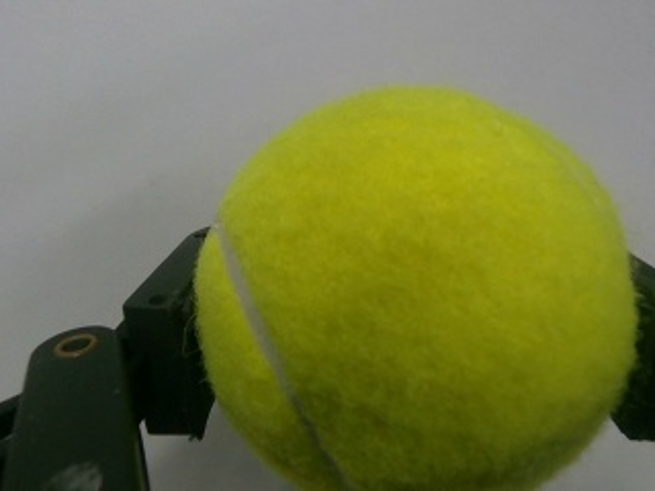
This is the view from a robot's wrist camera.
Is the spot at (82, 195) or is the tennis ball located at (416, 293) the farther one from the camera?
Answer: the spot at (82, 195)
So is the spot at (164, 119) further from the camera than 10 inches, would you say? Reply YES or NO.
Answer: NO
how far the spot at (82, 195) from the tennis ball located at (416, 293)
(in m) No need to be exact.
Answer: approximately 0.12 metres
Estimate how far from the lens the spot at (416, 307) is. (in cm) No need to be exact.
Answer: approximately 5 centimetres
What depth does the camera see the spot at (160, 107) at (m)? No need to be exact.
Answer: approximately 0.15 metres
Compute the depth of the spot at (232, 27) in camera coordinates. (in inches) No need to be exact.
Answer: approximately 7 inches
